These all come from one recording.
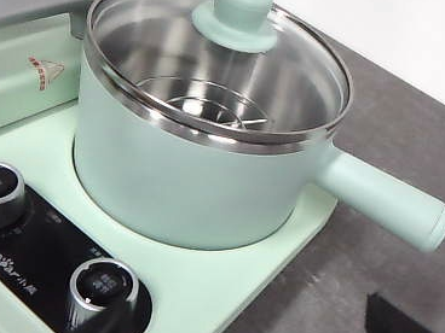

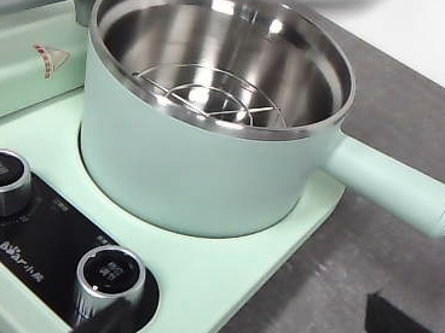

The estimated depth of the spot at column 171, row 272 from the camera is 0.298m.
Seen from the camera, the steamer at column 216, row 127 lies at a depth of 0.265m.
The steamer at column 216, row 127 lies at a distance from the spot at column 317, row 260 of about 0.186m.
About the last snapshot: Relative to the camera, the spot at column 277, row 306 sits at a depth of 0.369m.
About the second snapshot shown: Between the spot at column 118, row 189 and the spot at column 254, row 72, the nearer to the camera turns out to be the spot at column 118, row 189.
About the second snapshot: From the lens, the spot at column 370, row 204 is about 0.474m away.
